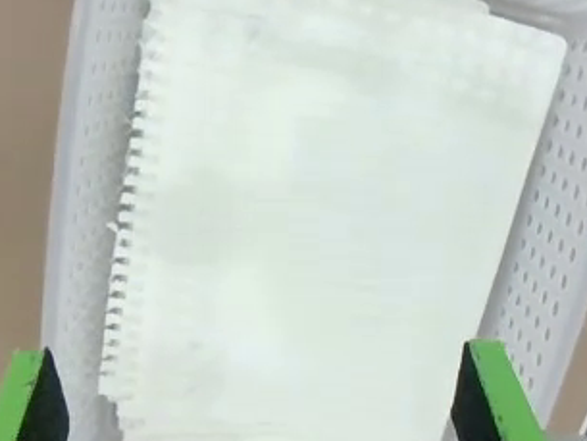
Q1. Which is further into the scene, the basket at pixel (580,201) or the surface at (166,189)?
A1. The surface at (166,189)

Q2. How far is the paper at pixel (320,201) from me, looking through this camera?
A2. 0.319 meters

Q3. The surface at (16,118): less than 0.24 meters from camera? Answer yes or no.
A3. No

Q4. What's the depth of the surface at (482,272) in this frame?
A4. 0.330 meters

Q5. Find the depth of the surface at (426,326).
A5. 0.338 meters

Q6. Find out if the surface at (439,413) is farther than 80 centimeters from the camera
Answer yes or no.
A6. No

